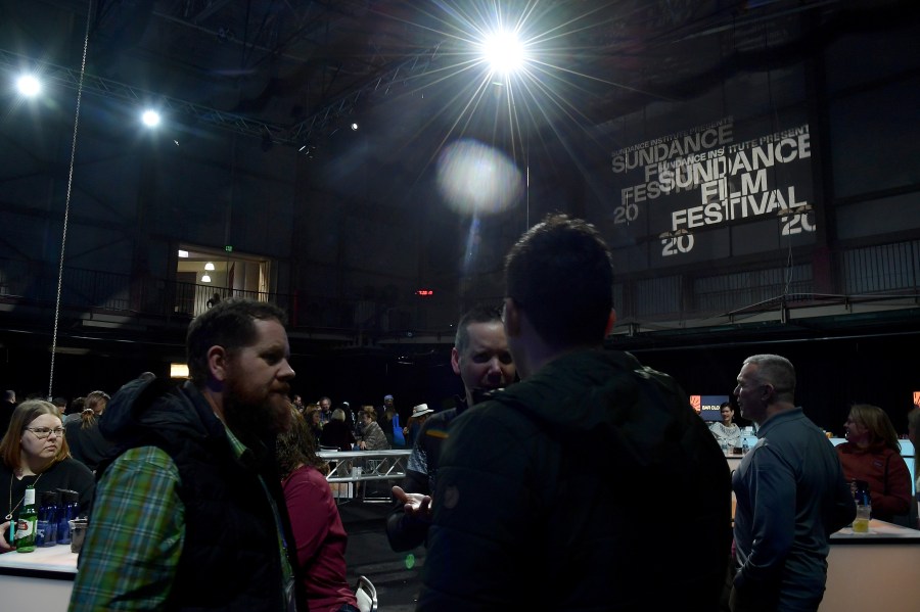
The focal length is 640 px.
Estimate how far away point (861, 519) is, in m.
4.020
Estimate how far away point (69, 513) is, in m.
3.525
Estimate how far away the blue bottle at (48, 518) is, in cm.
344.5
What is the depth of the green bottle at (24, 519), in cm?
327.3
